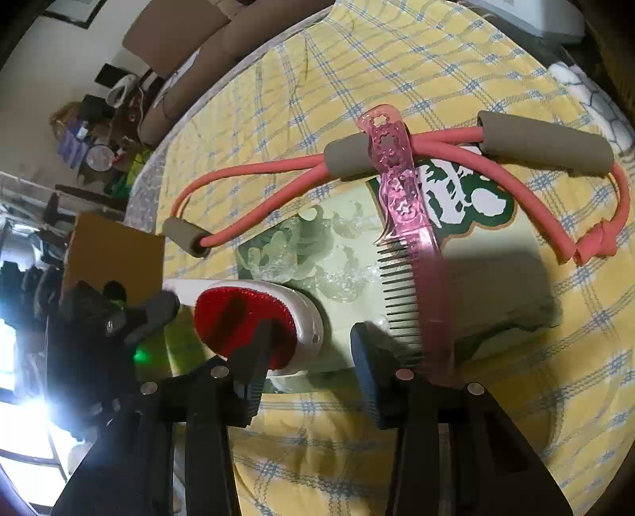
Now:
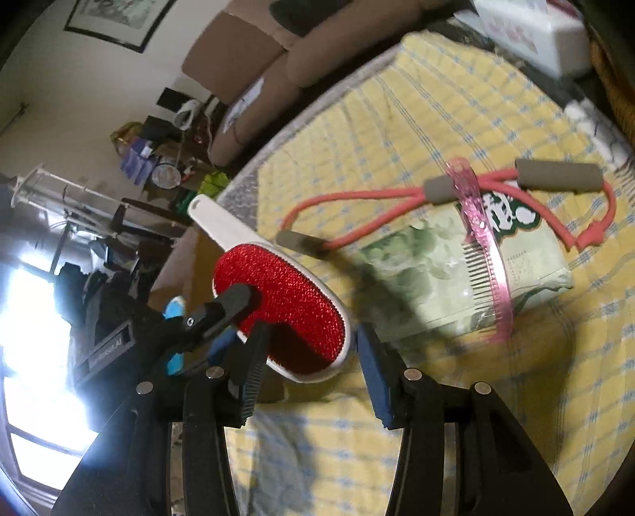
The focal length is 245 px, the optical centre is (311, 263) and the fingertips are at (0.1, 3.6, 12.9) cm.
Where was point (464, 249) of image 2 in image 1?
[380, 253]
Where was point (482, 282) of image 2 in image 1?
[405, 311]
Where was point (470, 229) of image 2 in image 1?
[391, 221]
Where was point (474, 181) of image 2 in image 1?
[405, 142]
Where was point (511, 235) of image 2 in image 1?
[461, 235]
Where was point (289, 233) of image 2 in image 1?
[177, 221]
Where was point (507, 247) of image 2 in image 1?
[452, 255]
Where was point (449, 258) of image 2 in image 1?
[352, 270]
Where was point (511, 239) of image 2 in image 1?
[462, 240]
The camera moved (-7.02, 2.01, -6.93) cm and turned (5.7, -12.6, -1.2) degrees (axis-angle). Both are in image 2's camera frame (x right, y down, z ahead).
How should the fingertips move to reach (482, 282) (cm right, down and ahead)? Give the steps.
Same point in image 1: (405, 311)
Lens distortion: large, but it mostly cancels out here
With the camera's turn undone = (405, 311) rotated by (-5.7, 12.6, 1.2) degrees = (476, 348)
Disparity in y = 348 - 282 = 66 px
Pixels from centre = 348 - 263 = 85 px
Depth = (focal length × move down - pixels from centre × move ahead) / disparity = (245 × 2.01 - 85 × (-6.93)) / 66 = (492.45 - (-589.05)) / 66 = 1081.5 / 66 = 16.4 cm
Right of the camera ≈ 13.9 cm
Down from the camera ≈ 1.5 cm
Offset = (right, down, depth) - fingertips = (13.9, 1.5, 16.4) - (0.1, 3.6, 12.9) = (13.8, -2.1, 3.5) cm
Would closing now pinch that exact spot? no
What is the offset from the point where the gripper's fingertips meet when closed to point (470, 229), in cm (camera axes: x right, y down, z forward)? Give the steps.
Same point in image 1: (391, 221)
Lens distortion: too large to triangulate
Depth ≈ 18.2 cm
Right of the camera ≈ 14.0 cm
Down from the camera ≈ -3.0 cm
Offset = (right, down, depth) - fingertips = (14.0, -3.0, 18.2) - (0.1, 3.6, 12.9) = (13.9, -6.6, 5.3) cm
Would closing now pinch that exact spot? no
